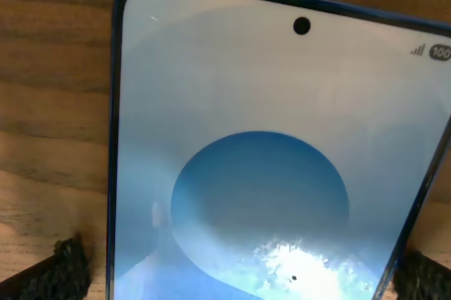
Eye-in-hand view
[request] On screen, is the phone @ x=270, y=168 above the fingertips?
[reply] yes
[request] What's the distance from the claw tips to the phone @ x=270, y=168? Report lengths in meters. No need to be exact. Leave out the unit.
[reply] 0.04
